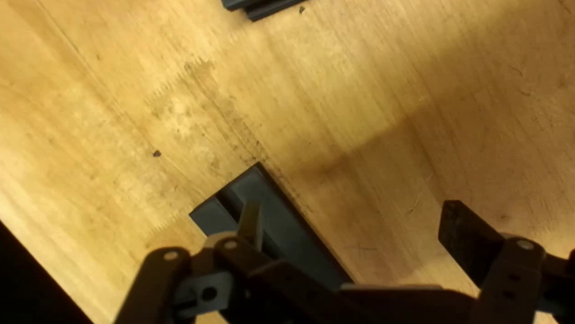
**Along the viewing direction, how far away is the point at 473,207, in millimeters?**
235mm

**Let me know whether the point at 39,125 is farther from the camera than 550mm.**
no

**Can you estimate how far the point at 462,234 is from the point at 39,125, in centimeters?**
28.0cm

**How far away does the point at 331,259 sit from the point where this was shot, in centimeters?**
24.4cm

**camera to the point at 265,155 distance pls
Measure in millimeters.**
238mm

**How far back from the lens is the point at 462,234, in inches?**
5.5in

